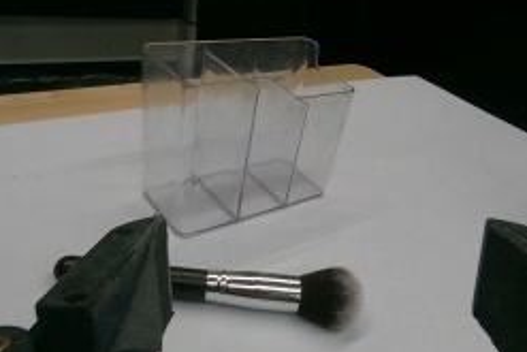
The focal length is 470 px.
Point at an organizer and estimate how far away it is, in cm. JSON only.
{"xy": [244, 105], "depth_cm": 25.7}
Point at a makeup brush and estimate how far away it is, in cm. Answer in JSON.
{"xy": [318, 295], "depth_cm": 25.0}
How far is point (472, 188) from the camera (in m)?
0.42
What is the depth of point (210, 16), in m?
1.75
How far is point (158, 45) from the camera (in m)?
0.27
